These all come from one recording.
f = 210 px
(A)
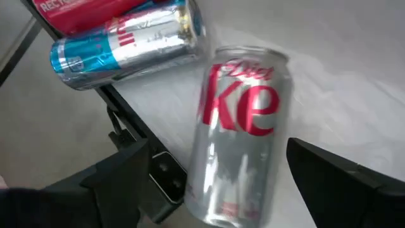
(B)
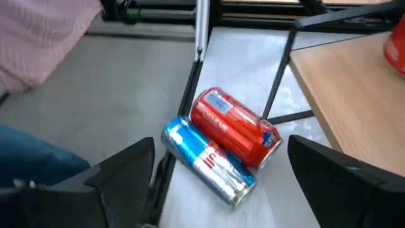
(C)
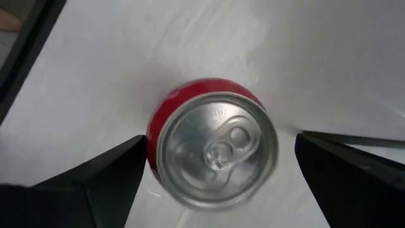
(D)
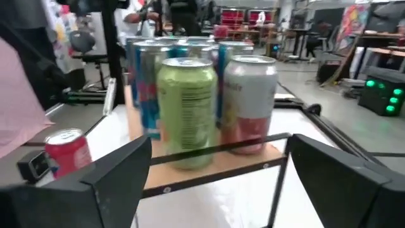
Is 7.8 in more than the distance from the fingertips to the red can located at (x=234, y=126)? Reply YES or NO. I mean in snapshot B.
YES.
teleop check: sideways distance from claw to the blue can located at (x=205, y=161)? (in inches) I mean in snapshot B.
For the blue can located at (x=205, y=161): 0.2 in to the left.
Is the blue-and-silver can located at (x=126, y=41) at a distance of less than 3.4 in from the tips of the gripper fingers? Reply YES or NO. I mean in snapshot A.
NO.
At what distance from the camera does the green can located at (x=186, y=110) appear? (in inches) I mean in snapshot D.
I'd say 8.4 in.
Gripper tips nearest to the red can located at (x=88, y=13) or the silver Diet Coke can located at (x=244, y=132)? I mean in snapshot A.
Closest is the silver Diet Coke can.
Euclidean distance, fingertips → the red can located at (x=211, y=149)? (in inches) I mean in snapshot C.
Around 0.9 in to the red can located at (x=211, y=149).
